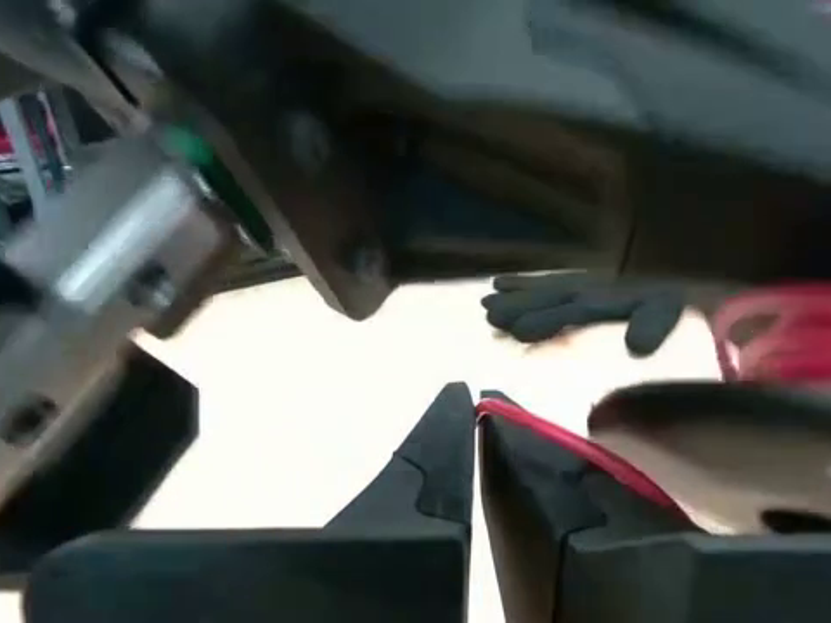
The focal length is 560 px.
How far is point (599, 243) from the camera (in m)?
0.068
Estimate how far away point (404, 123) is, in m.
0.065
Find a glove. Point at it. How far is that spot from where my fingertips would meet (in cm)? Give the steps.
Where the fingertips would meet: pixel (478, 409), depth ≈ 10.9 cm
Glove: pixel (542, 303), depth ≈ 41.4 cm
Forward = object depth - fingertip depth = 41.4 - 10.9 = 30.5 cm
Right of the fingertips ≈ 7.7 cm
Down from the fingertips ≈ -2.6 cm
Straight-line distance = √(forward² + right² + down²) = √(30.5² + 7.7² + (-2.6)²) = 31.6 cm
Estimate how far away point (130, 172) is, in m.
0.070
